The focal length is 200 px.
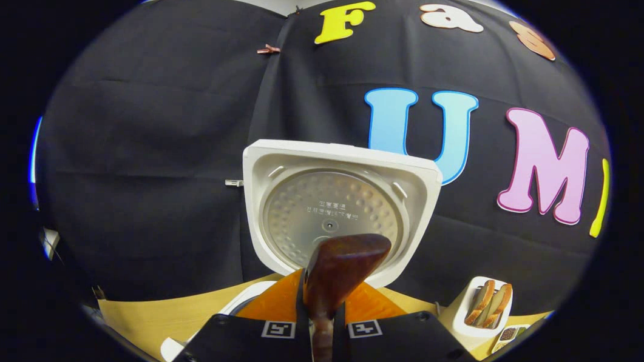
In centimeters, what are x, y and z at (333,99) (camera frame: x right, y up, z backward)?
(3.7, 29.0, -56.3)

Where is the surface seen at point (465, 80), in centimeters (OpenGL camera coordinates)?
(39.6, 31.6, -35.2)

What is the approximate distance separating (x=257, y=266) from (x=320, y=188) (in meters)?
0.73

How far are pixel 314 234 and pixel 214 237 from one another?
0.76 meters

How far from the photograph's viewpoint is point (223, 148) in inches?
29.45

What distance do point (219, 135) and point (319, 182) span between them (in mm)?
715

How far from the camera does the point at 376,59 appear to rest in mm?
468

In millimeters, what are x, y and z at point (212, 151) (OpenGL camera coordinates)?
(-477, 148, -742)

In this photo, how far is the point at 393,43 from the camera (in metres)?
0.42

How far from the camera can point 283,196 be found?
23.7 centimetres

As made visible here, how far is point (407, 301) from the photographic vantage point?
0.39m

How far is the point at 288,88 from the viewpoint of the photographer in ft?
2.15

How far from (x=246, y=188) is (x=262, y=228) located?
70mm

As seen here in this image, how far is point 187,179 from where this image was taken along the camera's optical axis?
679 mm

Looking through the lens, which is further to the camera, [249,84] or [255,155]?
[249,84]

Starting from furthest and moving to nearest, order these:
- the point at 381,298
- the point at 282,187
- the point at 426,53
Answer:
the point at 426,53 → the point at 282,187 → the point at 381,298

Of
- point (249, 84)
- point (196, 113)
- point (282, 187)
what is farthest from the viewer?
point (249, 84)

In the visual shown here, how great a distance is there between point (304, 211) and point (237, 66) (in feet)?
2.67

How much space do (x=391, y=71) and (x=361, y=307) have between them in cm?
61.0

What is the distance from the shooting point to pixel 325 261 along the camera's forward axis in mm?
70

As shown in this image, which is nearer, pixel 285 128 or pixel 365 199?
pixel 365 199

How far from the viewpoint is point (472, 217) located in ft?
1.24

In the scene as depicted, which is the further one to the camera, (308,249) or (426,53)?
(426,53)
